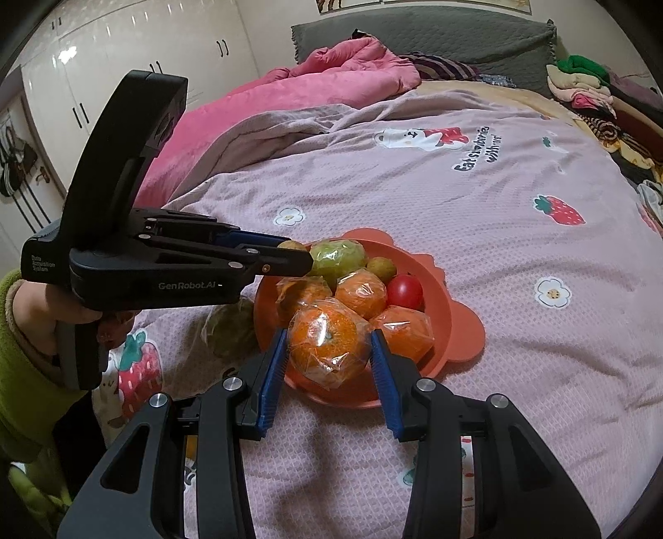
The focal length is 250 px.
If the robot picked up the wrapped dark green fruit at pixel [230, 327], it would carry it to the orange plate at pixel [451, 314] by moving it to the right in the frame.
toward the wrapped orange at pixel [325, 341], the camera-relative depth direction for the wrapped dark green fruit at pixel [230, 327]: closer
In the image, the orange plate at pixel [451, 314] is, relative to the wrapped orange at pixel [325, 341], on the right.
